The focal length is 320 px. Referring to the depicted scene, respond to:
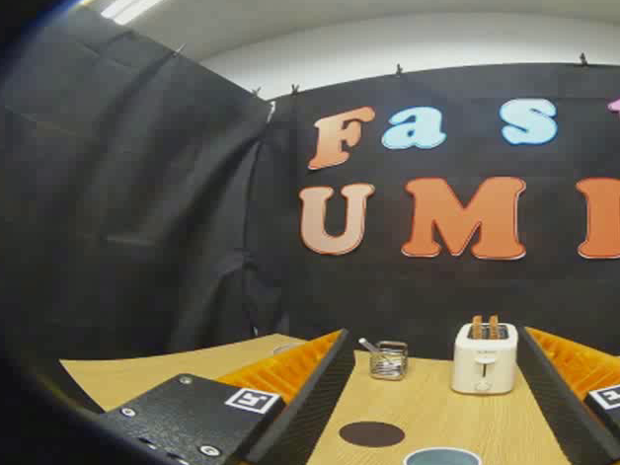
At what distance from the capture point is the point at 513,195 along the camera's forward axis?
85.7 cm

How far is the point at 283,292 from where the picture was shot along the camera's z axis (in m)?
1.40

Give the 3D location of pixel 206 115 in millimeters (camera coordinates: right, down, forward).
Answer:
(-553, -628, 1450)

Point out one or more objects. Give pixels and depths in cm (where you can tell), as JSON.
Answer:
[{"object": "dark round coaster", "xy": [371, 432], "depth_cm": 48.7}, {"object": "white toaster", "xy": [484, 357], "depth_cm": 52.8}, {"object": "small wire holder", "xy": [387, 359]}]

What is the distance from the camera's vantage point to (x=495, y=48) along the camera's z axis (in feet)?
3.94

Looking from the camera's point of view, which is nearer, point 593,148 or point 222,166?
point 593,148

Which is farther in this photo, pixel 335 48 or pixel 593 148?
pixel 335 48

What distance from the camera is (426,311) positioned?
0.99 metres

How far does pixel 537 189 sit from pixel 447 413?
795 millimetres

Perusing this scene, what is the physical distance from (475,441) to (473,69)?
1379mm

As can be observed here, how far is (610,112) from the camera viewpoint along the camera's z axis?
2.148 feet

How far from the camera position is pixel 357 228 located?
1.21 meters

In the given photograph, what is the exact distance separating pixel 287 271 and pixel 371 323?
45.9cm

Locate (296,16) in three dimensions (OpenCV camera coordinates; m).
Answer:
(-0.263, -1.703, 1.813)

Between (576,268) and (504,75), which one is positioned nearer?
(576,268)

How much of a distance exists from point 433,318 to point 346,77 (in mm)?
1525

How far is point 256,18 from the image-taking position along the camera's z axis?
187.5cm

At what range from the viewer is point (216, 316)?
1386 mm
